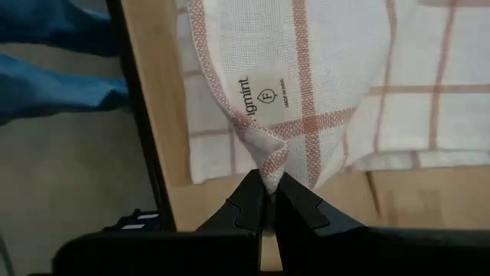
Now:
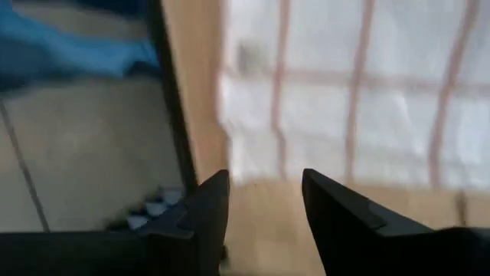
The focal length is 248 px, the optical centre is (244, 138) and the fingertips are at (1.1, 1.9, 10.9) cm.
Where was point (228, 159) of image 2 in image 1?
[190, 166]
